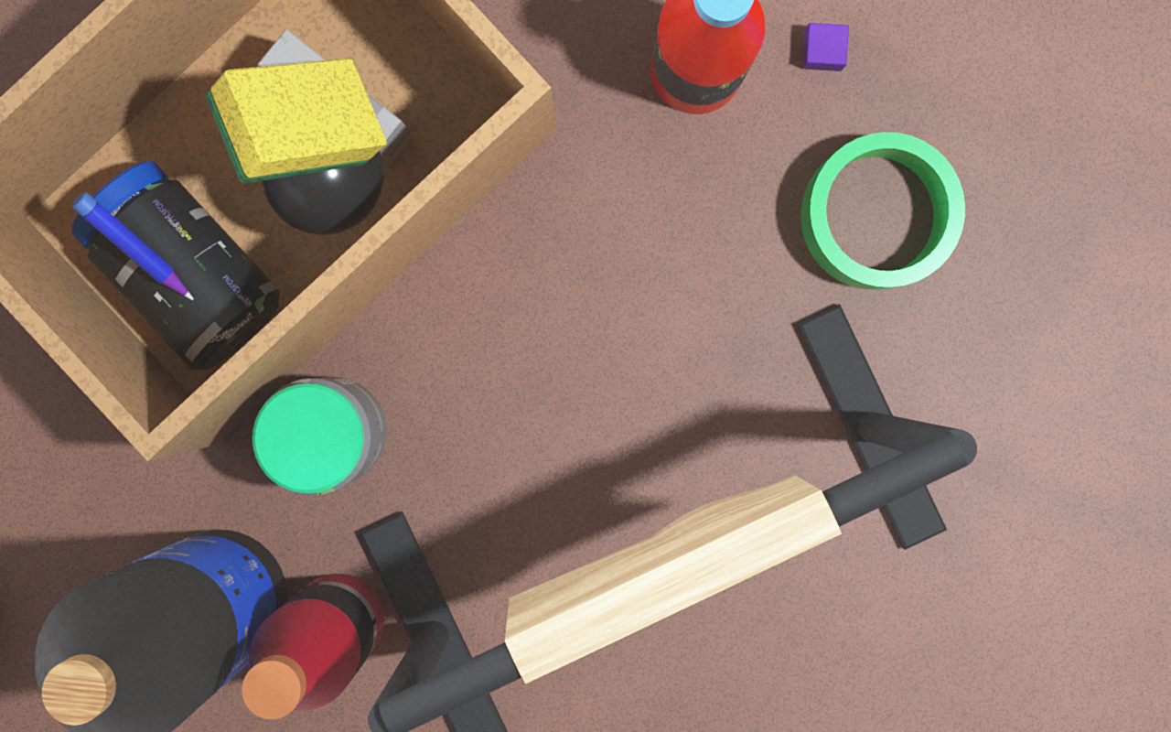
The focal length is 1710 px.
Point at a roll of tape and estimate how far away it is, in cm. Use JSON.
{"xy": [938, 189], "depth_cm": 107.1}
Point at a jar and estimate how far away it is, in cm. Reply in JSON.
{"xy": [319, 435], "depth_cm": 99.3}
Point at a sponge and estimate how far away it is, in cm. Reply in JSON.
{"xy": [295, 119], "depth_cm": 92.2}
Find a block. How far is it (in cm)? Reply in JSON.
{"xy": [825, 47], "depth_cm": 107.3}
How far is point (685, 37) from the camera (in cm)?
93.4
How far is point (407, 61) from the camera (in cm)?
109.6
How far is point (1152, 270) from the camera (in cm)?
109.9
